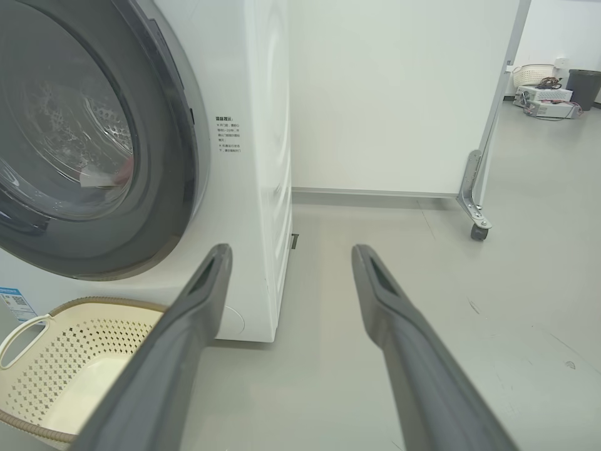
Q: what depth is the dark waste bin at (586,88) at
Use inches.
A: 89.2 in from the camera.
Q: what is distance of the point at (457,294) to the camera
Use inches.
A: It's about 29.3 in away.
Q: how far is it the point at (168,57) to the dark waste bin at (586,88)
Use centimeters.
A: Estimated: 306.0 cm.
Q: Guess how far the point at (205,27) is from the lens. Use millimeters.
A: Maybe 300 mm.
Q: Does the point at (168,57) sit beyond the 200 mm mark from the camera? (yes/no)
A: Yes.
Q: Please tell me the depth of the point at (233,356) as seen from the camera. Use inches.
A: The camera is 22.7 in from the point at (233,356).
